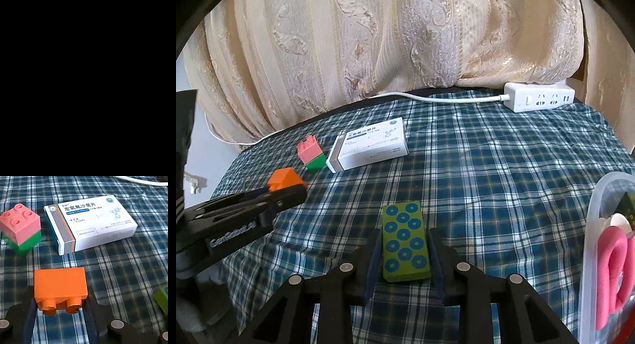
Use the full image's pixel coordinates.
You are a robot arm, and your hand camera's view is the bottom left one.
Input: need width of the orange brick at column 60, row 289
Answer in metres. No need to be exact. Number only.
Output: 0.03
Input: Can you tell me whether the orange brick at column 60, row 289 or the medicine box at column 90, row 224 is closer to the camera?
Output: orange brick
